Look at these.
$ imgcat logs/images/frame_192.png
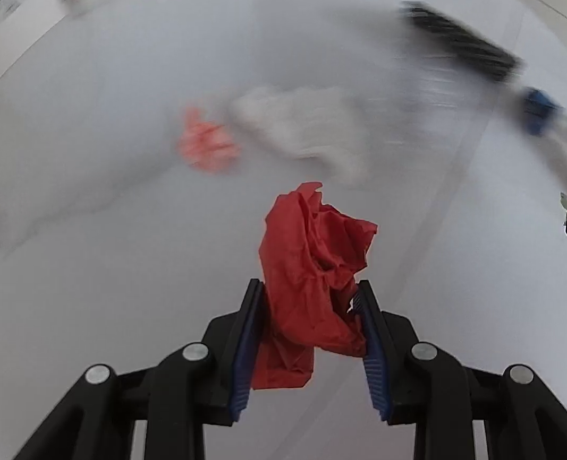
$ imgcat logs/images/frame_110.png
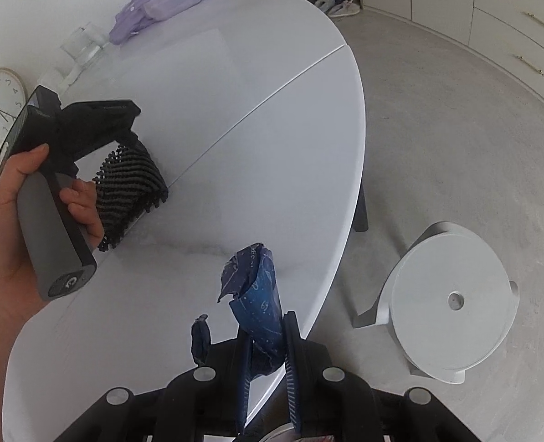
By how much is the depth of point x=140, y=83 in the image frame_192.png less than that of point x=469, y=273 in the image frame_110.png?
12.3 centimeters
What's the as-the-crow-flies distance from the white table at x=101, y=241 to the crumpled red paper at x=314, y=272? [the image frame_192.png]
Around 21.8 centimeters
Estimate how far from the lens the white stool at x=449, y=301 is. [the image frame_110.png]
Around 42.3 centimeters
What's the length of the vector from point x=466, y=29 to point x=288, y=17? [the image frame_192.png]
Around 20.4 centimeters
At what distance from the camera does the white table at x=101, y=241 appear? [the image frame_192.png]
Around 24.2 centimeters
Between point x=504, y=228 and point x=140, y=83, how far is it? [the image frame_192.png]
Around 37.7 centimeters
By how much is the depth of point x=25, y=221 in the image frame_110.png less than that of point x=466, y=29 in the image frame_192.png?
12.0 centimeters
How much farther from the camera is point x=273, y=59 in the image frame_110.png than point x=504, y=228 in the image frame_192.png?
9.3 centimeters
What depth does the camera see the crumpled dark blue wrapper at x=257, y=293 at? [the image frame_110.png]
Around 10.1 centimeters
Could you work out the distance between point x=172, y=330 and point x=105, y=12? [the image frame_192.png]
Around 50.1 centimeters
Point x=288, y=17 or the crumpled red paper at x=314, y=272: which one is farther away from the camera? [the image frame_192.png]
Point x=288, y=17
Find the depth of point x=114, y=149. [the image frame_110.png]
Around 34.4 centimeters
